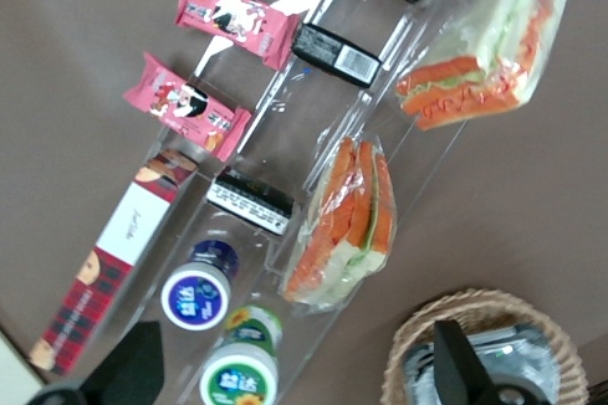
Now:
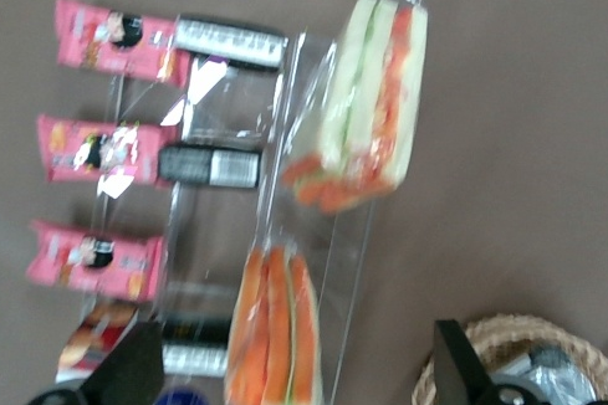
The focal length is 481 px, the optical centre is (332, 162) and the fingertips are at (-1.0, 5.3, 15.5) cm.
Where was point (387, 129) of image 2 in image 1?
[526, 60]
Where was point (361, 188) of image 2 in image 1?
[484, 102]
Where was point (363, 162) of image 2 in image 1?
[501, 77]
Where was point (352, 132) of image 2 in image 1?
[502, 51]
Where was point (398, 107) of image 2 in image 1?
[536, 49]
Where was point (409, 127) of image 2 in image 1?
[539, 68]
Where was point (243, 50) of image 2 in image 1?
out of view
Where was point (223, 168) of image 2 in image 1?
[347, 61]
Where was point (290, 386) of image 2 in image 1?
[371, 237]
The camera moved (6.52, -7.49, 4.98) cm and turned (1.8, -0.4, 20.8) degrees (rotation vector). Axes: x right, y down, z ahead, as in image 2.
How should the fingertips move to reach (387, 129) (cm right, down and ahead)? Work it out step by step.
Match in image 1: (526, 60)
Lens distortion: small
With the camera's turn undone = (526, 60) rotated by (-1.8, 0.4, -20.8) degrees = (482, 13)
Parallax in y = 13 - 129 = -116 px
Pixels from centre = 13 - 162 = -149 px
Depth = (focal length × move down - pixels from centre × move ahead) / parallax = (481 × (-7.49) - (-149) × 4.98) / (-116) = (-3602.69 - (-742.02)) / (-116) = -2860.67 / (-116) = 24.7 cm
Right of the camera = (x - centre x) × depth / focal length = (387 - 332) × 24.7 / 481 = 2.8 cm
Down from the camera = (y - centre y) × depth / focal length = (129 - 162) × 24.7 / 481 = -1.7 cm
Offset = (right, down, depth) - fingertips = (2.8, -1.7, 24.7) - (-1.0, 5.3, 15.5) = (3.8, -7.0, 9.2) cm
If I closed now, would that point be between the fingertips? no
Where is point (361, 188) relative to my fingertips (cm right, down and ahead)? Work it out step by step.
Match in image 1: (484, 102)
Lens distortion: small
With the camera's turn undone = (484, 102) rotated by (-1.8, 0.4, -20.8) degrees = (458, 66)
Parallax in y = 66 - 188 = -122 px
Pixels from centre = 66 - 162 = -96 px
Depth = (focal length × move down - pixels from centre × move ahead) / parallax = (481 × (-7.49) - (-96) × 4.98) / (-122) = (-3602.69 - (-478.08)) / (-122) = -3124.61 / (-122) = 25.6 cm
Right of the camera = (x - centre x) × depth / focal length = (361 - 332) × 25.6 / 481 = 1.5 cm
Down from the camera = (y - centre y) × depth / focal length = (188 - 162) × 25.6 / 481 = 1.4 cm
Offset = (right, down, depth) - fingertips = (1.5, 1.4, 25.6) - (-1.0, 5.3, 15.5) = (2.5, -3.9, 10.1) cm
If I closed now, would that point be between the fingertips? no
